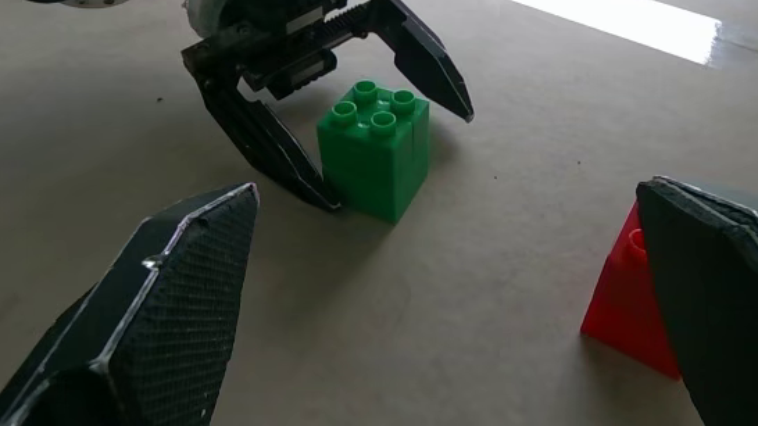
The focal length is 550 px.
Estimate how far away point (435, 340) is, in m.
0.171
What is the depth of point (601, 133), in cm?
24.7
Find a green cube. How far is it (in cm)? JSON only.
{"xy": [375, 131], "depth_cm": 18.8}
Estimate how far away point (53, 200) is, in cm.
21.9
